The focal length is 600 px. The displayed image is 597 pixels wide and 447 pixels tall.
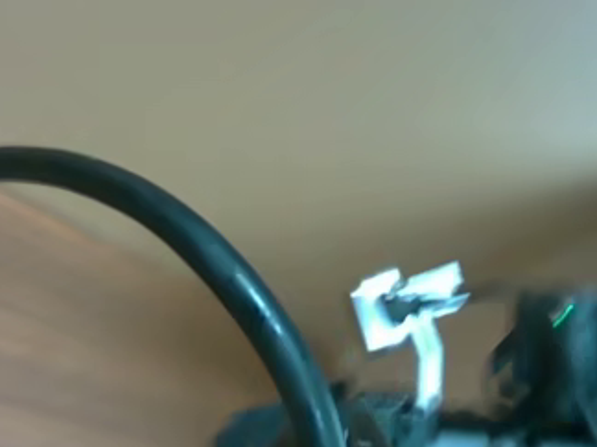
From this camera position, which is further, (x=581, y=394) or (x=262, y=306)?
(x=581, y=394)

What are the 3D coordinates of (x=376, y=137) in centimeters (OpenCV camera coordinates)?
(9.3, -10.2, 69.8)

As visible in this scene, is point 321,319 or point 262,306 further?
point 321,319

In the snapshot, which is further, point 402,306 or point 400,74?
point 400,74

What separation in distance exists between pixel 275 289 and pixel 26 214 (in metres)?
0.395

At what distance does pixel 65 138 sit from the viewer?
1.999ft

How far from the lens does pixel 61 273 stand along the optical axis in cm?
65.2

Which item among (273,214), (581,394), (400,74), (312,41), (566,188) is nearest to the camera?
(581,394)

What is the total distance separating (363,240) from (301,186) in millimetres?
172

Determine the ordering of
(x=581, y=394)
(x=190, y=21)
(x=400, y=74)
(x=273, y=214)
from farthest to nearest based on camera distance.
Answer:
(x=273, y=214) → (x=400, y=74) → (x=190, y=21) → (x=581, y=394)

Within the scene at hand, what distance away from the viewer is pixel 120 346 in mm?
669

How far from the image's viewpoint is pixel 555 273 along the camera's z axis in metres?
0.985

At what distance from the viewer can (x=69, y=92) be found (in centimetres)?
56.4

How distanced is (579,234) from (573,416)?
77.4 centimetres

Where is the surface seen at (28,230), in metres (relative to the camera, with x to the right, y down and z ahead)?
(-0.280, 0.008, 0.641)

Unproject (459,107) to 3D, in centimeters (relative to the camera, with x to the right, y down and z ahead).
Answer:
(18.9, -13.5, 68.6)

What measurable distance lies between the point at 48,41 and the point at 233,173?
0.247 meters

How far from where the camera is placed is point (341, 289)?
0.977m

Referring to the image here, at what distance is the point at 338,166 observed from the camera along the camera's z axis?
725mm

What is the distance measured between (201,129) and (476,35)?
301mm

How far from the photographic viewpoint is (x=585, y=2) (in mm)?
600

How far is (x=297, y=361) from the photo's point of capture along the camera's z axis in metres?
0.077

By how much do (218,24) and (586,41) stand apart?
406 mm
